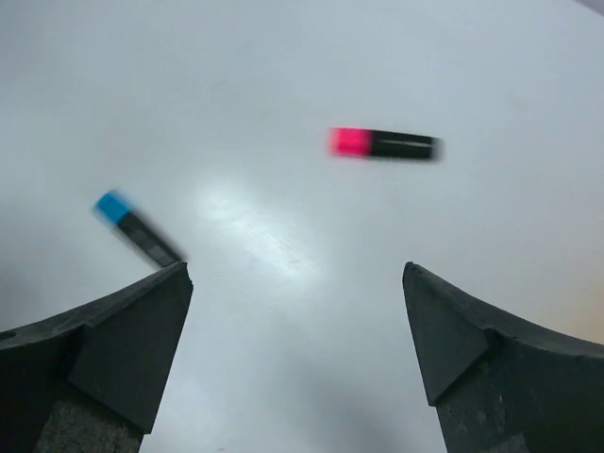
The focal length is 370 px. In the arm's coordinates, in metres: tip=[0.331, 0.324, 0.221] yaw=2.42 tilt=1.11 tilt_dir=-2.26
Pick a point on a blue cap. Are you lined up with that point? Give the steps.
Blue cap: pixel (111, 205)
Where the gripper would land if it went straight down: (319, 296)
Gap right in the picture: about -0.203 m
Gap up in the picture: about 0.085 m
Picture right, in the arm's axes = (cos(yaw), sin(yaw)) = (cos(2.42), sin(2.42)) = (-0.751, 0.661)
Picture up, in the arm's axes = (-sin(yaw), cos(yaw)) = (-0.661, -0.751)
Move = gap right * picture right + gap up * picture up = -0.203 * (-0.751, 0.661) + 0.085 * (-0.661, -0.751) = (0.096, -0.198) m
New position = tip + move = (0.331, 0.324) + (0.096, -0.198) = (0.427, 0.126) m
Length of the move = sqrt(0.096^2 + (-0.198)^2) = 0.220 m
Lined up (within 0.02 m)? 0.220 >= 0.02, so no
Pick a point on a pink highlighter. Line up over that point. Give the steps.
Pink highlighter: pixel (349, 142)
Where the gripper would land if it went straight down: (319, 296)
Gap right in the picture: about 0.031 m
Gap up in the picture: about 0.147 m
Picture right, in the arm's axes = (cos(yaw), sin(yaw)) = (cos(2.42), sin(2.42)) = (-0.751, 0.661)
Picture up, in the arm's axes = (-sin(yaw), cos(yaw)) = (-0.661, -0.751)
Move = gap right * picture right + gap up * picture up = 0.031 * (-0.751, 0.661) + 0.147 * (-0.661, -0.751) = (-0.120, -0.090) m
New position = tip + move = (0.331, 0.324) + (-0.120, -0.090) = (0.211, 0.234) m
Length of the move = sqrt((-0.120)^2 + (-0.090)^2) = 0.150 m
Lined up before moving (within 0.02 m)? 0.150 >= 0.02, so no
